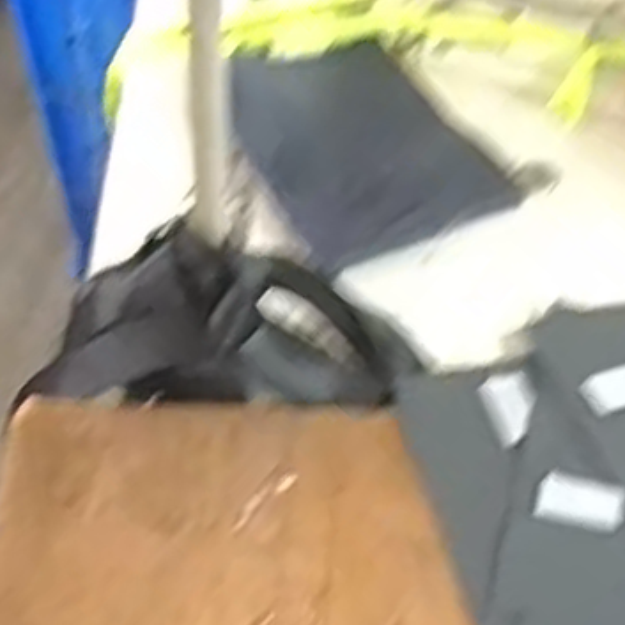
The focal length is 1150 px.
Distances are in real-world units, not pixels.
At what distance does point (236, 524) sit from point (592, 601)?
159mm

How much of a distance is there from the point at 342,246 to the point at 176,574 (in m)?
0.211

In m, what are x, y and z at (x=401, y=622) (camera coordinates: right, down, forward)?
(0.038, 0.132, 0.481)

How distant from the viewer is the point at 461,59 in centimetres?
72.5

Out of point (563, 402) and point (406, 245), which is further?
point (406, 245)

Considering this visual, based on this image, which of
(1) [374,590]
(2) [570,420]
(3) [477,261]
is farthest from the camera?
(3) [477,261]

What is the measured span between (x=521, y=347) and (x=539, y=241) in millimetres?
76

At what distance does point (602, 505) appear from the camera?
51.5 centimetres

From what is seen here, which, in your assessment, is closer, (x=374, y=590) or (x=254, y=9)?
(x=374, y=590)

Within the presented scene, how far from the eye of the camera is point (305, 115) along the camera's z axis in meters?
0.677

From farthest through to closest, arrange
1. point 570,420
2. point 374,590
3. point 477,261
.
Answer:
point 477,261
point 570,420
point 374,590

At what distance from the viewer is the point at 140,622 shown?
48.0 centimetres

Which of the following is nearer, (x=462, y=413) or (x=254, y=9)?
(x=462, y=413)

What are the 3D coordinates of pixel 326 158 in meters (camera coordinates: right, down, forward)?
(0.008, -0.087, 0.654)

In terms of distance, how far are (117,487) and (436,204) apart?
244mm

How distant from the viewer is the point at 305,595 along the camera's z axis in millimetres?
489

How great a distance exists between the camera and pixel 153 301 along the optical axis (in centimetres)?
54.6

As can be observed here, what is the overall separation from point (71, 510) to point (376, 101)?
31.8 centimetres

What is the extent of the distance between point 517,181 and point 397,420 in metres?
0.189

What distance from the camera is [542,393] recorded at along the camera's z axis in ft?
1.825

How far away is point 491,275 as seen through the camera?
61.3 centimetres

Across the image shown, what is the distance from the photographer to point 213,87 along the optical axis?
0.465 m

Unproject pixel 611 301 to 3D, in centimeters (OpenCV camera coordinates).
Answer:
(15.9, -0.6, 60.2)
